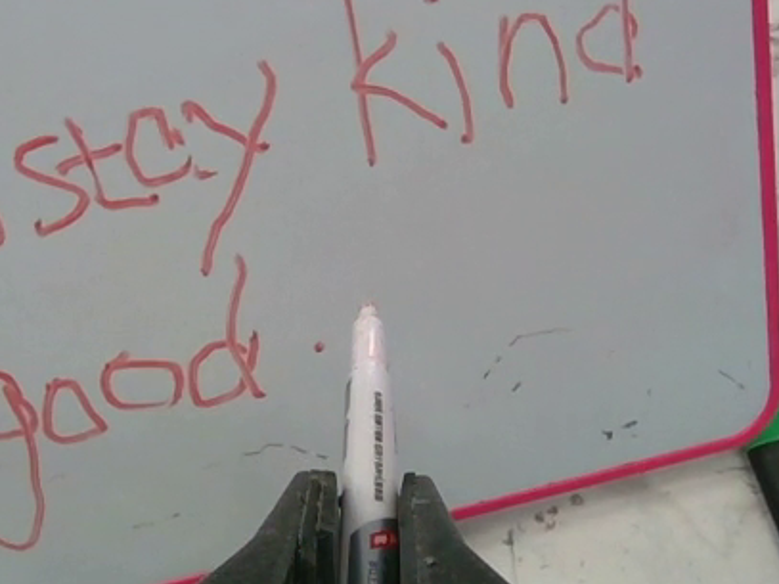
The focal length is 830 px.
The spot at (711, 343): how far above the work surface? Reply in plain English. It's 2.5 inches up.
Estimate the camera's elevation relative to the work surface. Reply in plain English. It's 14.2 inches up.
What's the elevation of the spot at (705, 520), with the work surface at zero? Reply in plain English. Its height is 0.0 inches.
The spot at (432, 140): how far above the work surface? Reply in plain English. It's 5.8 inches up.
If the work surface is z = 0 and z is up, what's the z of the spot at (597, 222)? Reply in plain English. It's 4.4 inches up.
